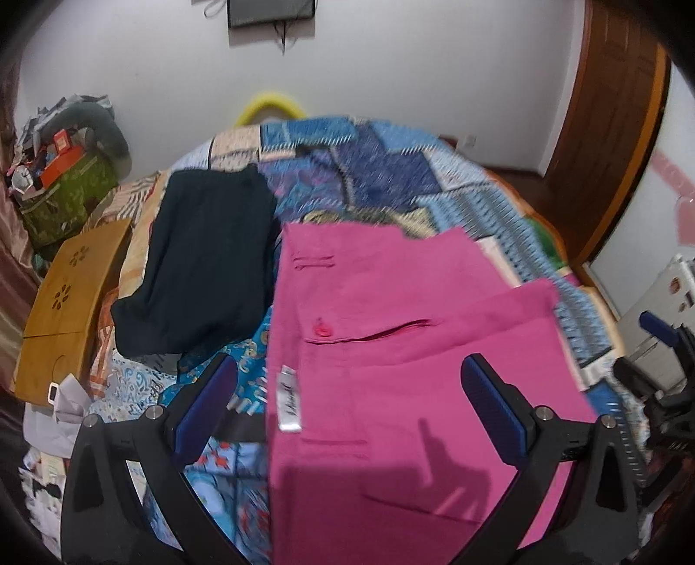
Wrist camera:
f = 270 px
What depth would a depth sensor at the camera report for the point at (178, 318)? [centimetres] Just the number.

26.4

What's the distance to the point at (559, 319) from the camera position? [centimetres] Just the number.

26.7

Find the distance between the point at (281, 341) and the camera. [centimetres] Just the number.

23.4

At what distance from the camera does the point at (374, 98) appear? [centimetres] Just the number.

121.7

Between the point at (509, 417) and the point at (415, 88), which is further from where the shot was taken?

point at (415, 88)

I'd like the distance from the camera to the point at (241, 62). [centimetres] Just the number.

89.8

